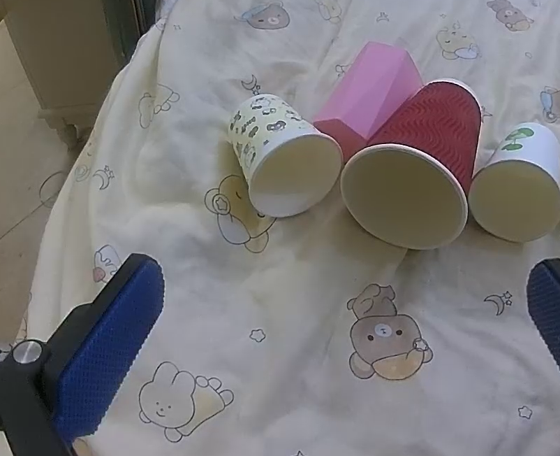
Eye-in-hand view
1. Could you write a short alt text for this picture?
Three paper cups and a pink faceted object lie on a cream sheet with cartoon animals, between blue gripper fingers.
2. What's the distance from my viewpoint to the white cup at column 519, row 181 (centimeters)? Use a full sentence.
From the viewpoint of this photo, the white cup at column 519, row 181 is 25.8 centimeters away.
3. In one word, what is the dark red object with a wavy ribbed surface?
Cup
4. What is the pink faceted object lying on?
It is lying on a cream-coloured fabric printed with cartoon animals.
5. Does the small patterned cup at column 283, row 152 appear closer to the camera than the pink box at column 373, row 87 in this picture?
yes
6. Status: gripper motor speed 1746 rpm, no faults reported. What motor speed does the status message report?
1746 rpm
